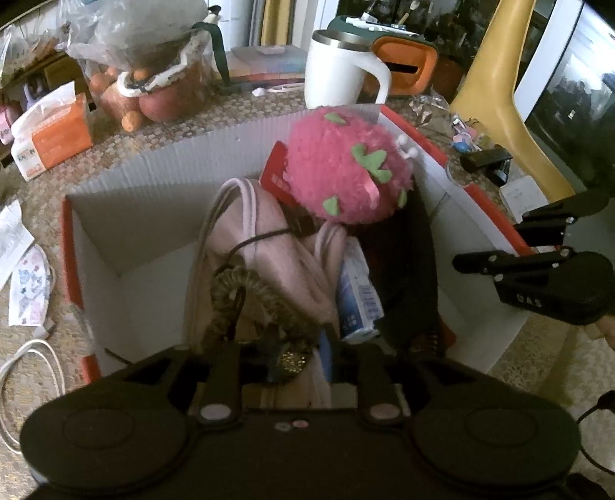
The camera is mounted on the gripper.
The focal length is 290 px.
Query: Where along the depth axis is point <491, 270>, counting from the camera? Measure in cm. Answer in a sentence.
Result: The estimated depth of point <491, 270> from the camera is 17.4 cm.
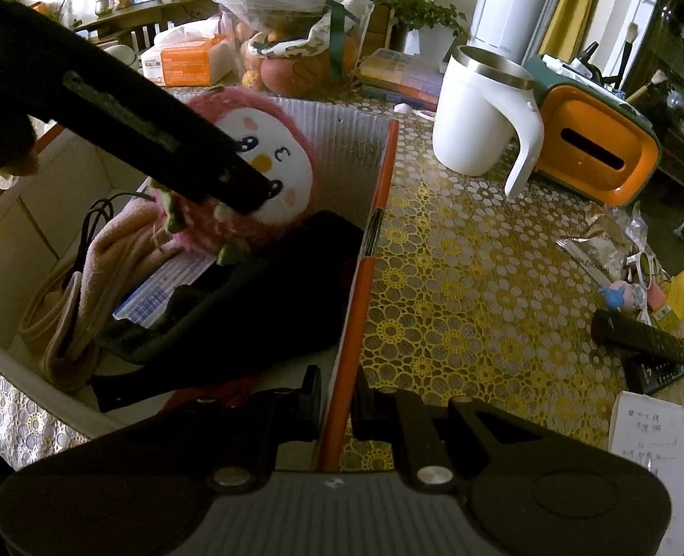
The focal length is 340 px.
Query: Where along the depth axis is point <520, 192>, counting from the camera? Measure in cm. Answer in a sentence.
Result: The estimated depth of point <520, 192> from the camera is 31.9 cm.
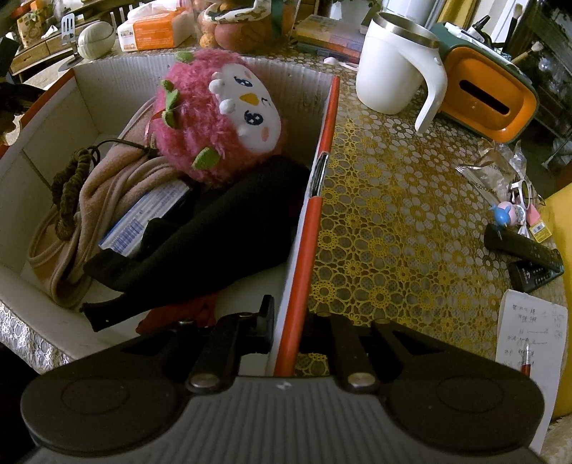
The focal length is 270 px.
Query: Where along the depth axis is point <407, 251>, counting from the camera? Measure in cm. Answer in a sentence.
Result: The estimated depth of point <407, 251> from the camera is 22.8 cm.
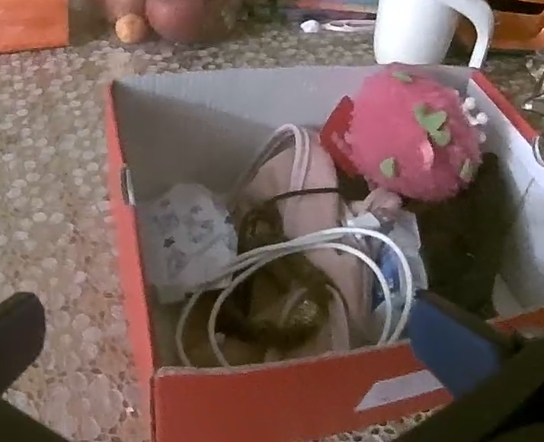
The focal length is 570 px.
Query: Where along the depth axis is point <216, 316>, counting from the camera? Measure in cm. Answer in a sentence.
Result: The estimated depth of point <216, 316> from the camera is 31.2 cm.
